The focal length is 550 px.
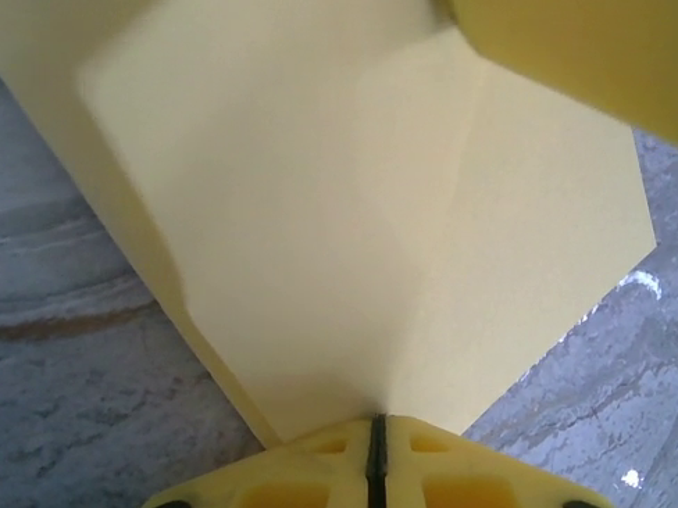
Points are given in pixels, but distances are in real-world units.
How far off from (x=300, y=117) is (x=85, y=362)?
0.139 feet

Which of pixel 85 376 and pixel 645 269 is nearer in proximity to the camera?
pixel 85 376

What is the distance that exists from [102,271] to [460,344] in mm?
62

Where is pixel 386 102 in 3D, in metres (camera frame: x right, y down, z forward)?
(0.007, -0.023, 0.081)

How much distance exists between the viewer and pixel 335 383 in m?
0.09

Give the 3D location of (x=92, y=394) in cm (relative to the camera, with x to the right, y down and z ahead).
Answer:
(-3.1, 1.8, 7.1)

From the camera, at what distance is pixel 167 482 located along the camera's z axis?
79 millimetres

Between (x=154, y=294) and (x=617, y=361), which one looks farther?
(x=617, y=361)

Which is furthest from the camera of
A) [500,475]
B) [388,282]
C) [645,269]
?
[645,269]

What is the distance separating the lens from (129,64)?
6.4 centimetres

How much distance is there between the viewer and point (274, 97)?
73 mm

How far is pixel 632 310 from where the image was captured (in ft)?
0.41

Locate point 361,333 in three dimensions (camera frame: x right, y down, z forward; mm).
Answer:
(4, 13, 88)

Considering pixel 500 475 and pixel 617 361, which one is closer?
pixel 500 475

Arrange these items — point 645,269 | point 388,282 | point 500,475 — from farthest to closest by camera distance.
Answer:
point 645,269 > point 388,282 > point 500,475

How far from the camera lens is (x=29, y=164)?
6.3cm

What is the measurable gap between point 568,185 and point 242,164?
0.07 metres

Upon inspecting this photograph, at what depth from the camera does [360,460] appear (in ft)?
0.24

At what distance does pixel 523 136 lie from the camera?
0.10 m

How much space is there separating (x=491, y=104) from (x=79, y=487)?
0.08 meters

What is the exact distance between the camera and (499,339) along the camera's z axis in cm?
10.4
